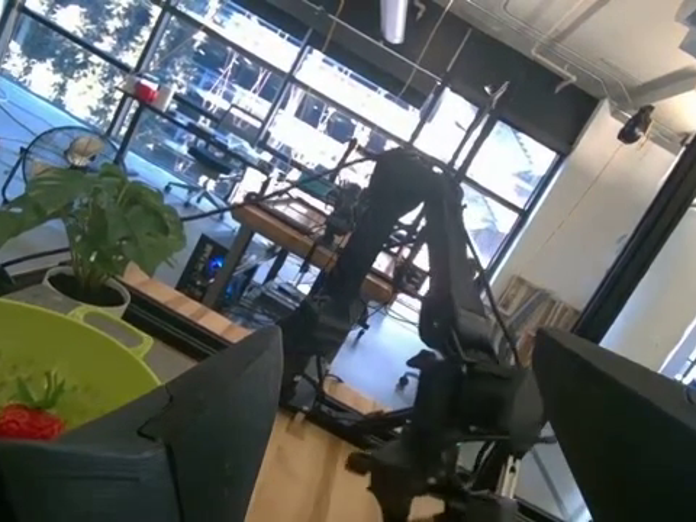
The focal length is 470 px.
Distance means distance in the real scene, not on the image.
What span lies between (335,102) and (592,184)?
2.22 metres

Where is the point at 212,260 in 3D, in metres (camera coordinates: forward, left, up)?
(2.438, 0.688, 0.003)

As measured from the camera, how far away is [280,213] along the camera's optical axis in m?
2.13

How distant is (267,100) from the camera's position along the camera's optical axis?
12.934 ft

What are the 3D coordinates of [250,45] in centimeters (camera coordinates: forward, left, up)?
(392.6, 80.3, 177.8)

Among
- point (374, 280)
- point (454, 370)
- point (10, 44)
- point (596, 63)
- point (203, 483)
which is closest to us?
point (203, 483)

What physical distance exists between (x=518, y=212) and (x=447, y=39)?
61.82 inches

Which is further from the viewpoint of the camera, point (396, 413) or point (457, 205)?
point (396, 413)

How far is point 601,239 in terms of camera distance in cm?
366.9

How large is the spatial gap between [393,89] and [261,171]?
1303 mm

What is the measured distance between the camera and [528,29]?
3655 mm

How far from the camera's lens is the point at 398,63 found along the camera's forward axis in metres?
3.92

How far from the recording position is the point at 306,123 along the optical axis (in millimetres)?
3950

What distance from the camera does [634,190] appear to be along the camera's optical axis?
3.64 meters

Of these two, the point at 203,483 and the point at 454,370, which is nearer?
the point at 203,483

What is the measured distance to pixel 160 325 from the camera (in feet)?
2.41

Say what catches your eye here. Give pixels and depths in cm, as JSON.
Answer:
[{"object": "colander", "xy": [7, 361], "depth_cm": 32.6}]

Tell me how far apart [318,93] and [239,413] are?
4100mm
